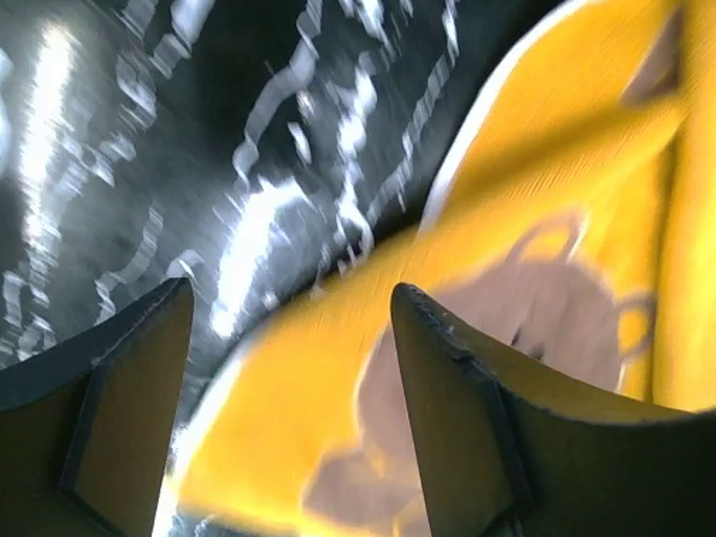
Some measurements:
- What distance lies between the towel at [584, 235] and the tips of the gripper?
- 158 millimetres
